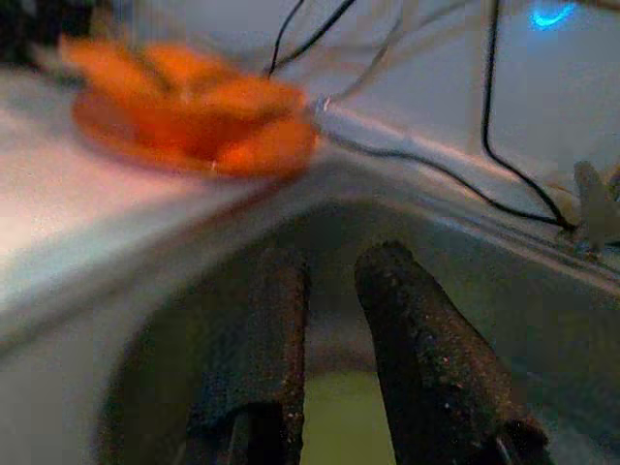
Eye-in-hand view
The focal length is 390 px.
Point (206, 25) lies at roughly 19.2in from the camera.
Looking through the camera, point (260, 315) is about 2.8in away.
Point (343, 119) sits 18.0in from the camera.
